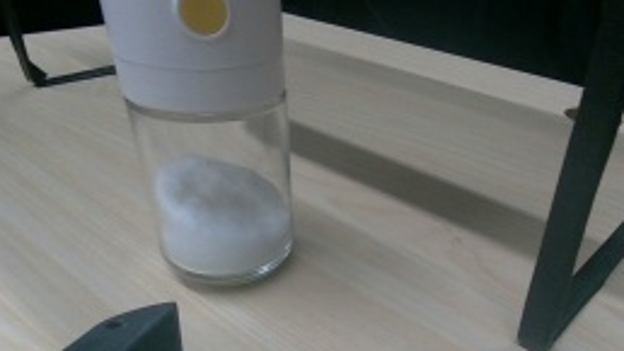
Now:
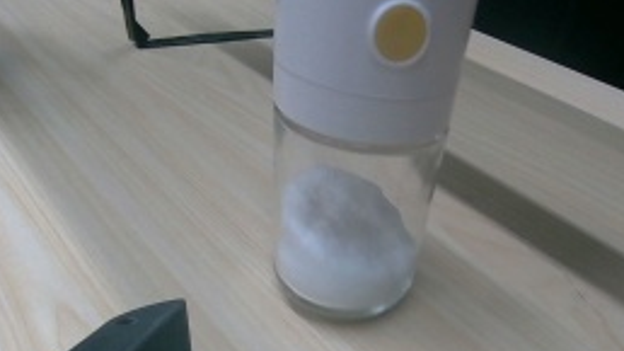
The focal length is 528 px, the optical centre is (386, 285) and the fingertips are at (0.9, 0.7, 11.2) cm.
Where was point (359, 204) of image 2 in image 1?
[231, 181]
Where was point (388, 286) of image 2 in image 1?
[265, 247]
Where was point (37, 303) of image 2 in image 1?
out of view
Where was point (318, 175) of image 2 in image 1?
[190, 162]
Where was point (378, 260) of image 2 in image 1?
[251, 225]
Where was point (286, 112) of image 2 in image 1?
[132, 99]
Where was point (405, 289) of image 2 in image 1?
[285, 251]
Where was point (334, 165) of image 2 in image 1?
[200, 151]
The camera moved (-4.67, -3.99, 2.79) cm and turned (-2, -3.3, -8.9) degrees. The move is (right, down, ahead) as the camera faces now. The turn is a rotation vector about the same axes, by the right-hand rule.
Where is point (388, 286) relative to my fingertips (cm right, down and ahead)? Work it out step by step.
Match in image 1: (265, 247)
Lens distortion: small
With the camera's turn undone = (265, 247) rotated by (2, 3.3, 8.9) degrees = (305, 213)
Parallax in x = 305 - 388 = -83 px
Pixels from centre = 305 - 386 = -81 px
Depth = (focal length * move right - pixels from centre * move ahead) / parallax = (528 * (-4.67) - (-81) * 2.79) / (-83) = (-2465.76 - (-225.99)) / (-83) = -2239.77 / (-83) = 27.0 cm
Right of the camera = (x - centre x) * depth / focal length = (388 - 386) * 27.0 / 528 = 0.1 cm
Down from the camera = (y - centre y) * depth / focal length = (286 - 285) * 27.0 / 528 = 0.1 cm
From the fingertips = (right, down, depth) - fingertips = (0.1, 0.1, 27.0) - (0.9, 0.7, 11.2) = (-0.8, -0.6, 15.8) cm
Between the fingers? no
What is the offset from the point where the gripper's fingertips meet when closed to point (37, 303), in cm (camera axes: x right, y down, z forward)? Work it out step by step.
Match in image 1: out of view, so can't triangulate
Depth by eye ≈ 25.4 cm
Right of the camera ≈ -17.0 cm
Down from the camera ≈ 0.9 cm
From the fingertips = (right, down, depth) - fingertips = (-17.0, 0.9, 25.4) - (0.9, 0.7, 11.2) = (-17.9, 0.2, 14.2) cm
Between the fingers? no
